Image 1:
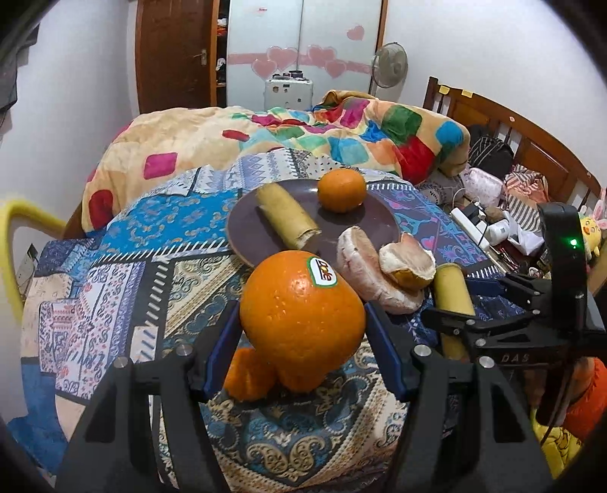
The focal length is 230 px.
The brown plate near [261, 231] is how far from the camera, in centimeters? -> Roughly 25.6 cm.
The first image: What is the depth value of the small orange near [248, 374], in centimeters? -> Roughly 12.3 cm.
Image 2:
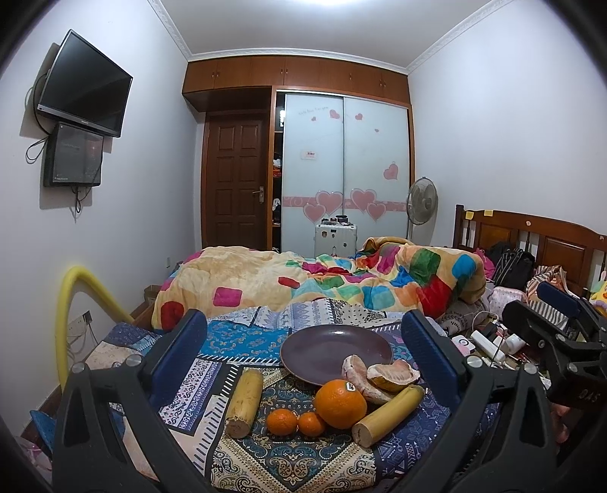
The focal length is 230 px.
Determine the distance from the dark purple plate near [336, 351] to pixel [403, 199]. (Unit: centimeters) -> Roughly 229.0 cm.
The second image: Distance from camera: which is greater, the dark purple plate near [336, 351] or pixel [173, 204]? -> Pixel [173, 204].
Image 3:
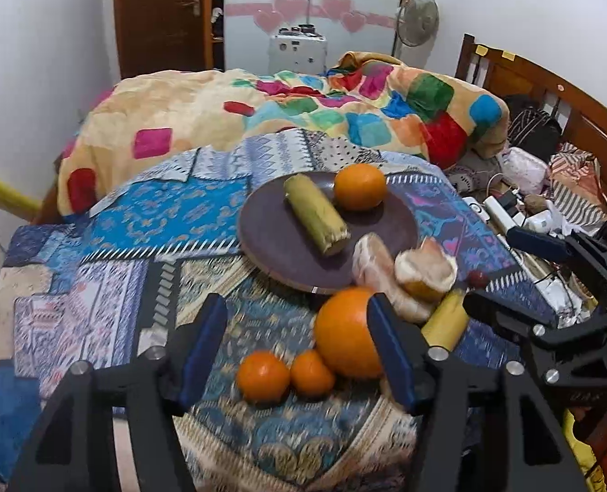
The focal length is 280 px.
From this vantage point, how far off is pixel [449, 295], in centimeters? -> Roughly 22.3 cm.
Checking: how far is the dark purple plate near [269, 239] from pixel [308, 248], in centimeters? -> Roughly 4.1 cm.
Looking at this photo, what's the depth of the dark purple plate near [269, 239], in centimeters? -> Roughly 28.6 cm.
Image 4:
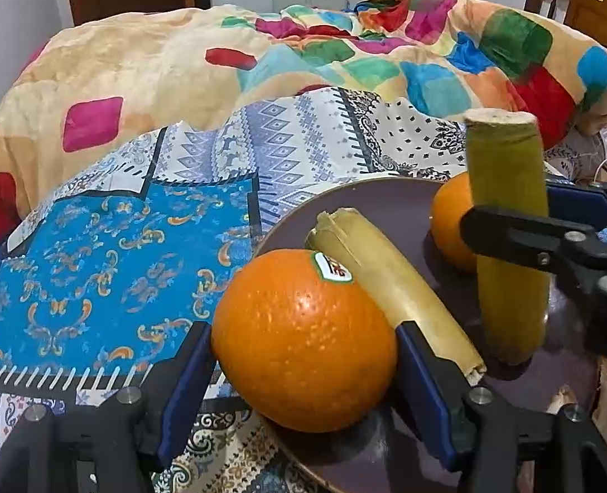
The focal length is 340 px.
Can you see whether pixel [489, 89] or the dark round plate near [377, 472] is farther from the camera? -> Pixel [489, 89].
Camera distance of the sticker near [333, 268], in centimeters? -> Roughly 10.5 cm.
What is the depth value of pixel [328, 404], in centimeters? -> Roughly 8.8 cm.
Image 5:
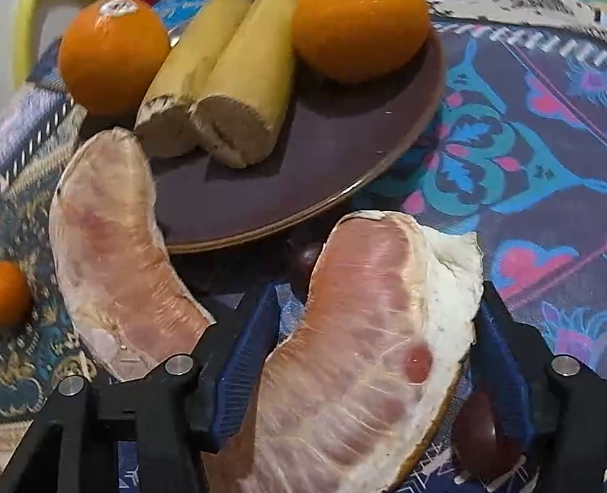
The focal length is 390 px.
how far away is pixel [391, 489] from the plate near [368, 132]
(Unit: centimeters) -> Roughly 12.5 cm.
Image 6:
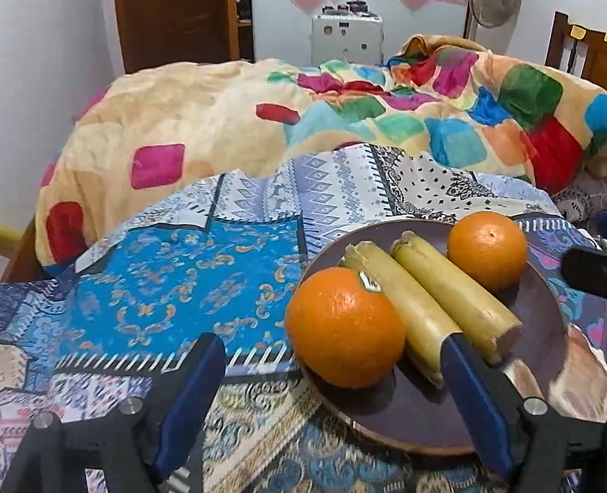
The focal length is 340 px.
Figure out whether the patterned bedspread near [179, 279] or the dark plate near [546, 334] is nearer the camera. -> The dark plate.
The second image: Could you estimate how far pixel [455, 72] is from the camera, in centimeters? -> Roughly 127.2 cm.
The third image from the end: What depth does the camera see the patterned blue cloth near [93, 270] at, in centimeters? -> Roughly 18.6 cm.
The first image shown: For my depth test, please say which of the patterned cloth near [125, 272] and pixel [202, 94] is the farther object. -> Pixel [202, 94].
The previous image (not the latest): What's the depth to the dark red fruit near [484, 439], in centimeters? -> Roughly 8.4 cm.
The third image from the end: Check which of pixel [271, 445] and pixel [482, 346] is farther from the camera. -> Pixel [482, 346].
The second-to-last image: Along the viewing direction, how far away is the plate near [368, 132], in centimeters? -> Roughly 14.7 cm.
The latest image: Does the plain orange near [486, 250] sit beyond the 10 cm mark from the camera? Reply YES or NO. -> YES.
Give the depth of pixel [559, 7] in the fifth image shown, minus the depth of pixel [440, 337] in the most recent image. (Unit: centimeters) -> 3.6 cm.
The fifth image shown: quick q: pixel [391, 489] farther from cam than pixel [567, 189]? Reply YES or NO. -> NO.
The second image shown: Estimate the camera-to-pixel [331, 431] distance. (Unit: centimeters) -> Roughly 21.4 cm.
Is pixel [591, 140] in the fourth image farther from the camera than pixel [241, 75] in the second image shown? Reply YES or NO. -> NO.
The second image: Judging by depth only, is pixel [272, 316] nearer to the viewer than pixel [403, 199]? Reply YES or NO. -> YES.
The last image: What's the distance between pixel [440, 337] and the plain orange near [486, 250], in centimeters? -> Roughly 7.8 cm.
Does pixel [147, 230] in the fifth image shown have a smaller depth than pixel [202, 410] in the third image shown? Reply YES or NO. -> YES.
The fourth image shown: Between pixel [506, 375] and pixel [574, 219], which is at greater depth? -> Pixel [506, 375].
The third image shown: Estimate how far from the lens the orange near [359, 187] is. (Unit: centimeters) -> Roughly 29.9 cm.
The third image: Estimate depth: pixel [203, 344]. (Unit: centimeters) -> Roughly 8.5 cm.
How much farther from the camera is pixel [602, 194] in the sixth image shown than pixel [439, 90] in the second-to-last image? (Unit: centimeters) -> 41.7 cm.
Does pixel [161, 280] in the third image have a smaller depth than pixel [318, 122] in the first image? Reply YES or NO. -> YES.
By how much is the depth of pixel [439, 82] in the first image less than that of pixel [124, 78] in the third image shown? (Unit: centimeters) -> 70.4 cm.
